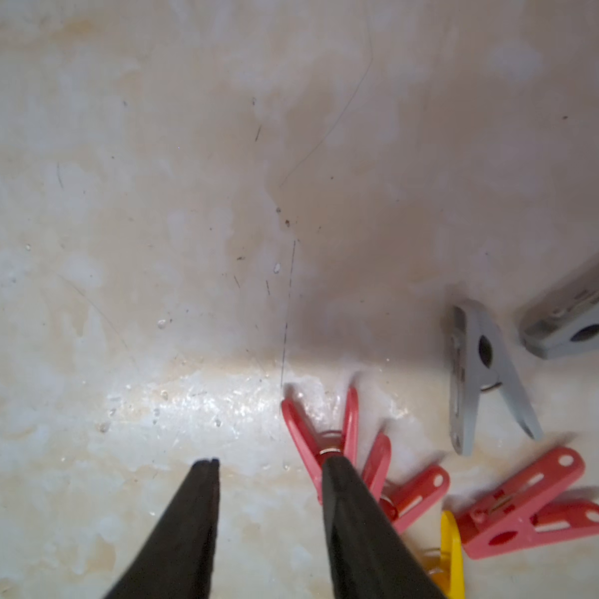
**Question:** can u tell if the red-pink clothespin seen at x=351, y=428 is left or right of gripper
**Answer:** right

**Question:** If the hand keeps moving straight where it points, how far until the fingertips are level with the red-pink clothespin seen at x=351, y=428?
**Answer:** 4.0 centimeters

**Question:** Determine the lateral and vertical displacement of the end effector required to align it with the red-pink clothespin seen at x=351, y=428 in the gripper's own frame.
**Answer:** right 3.0 centimeters; down 2.0 centimeters

